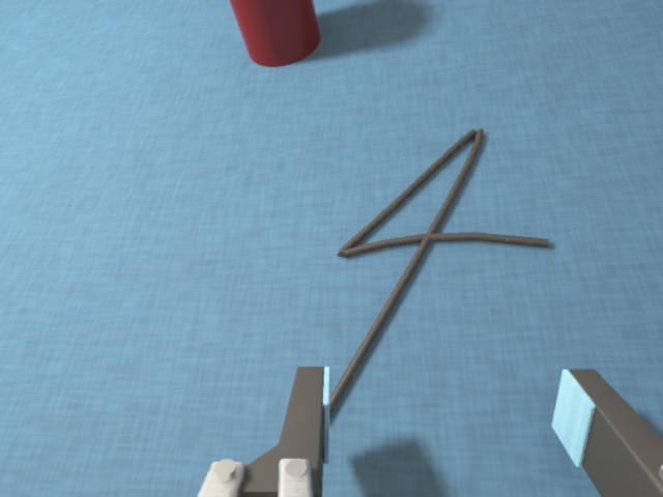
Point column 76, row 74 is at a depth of 32.3 cm.
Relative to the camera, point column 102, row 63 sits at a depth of 32.4 cm.
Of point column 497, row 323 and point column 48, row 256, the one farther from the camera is point column 48, row 256.
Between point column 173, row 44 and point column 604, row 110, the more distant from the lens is point column 173, row 44.
